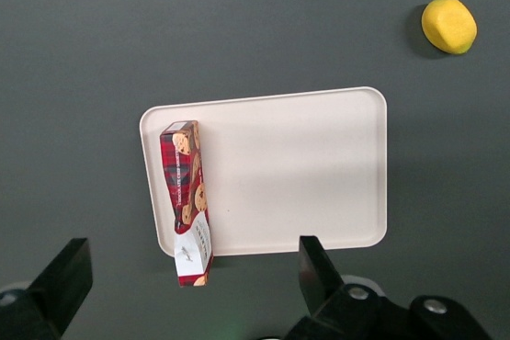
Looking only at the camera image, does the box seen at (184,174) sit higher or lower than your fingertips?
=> Higher.
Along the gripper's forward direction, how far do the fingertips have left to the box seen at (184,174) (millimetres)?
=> About 325 millimetres.
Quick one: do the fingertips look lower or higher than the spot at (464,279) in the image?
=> Higher.
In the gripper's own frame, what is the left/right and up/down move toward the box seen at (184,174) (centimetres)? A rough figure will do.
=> 3 centimetres to the left, then 7 centimetres down.
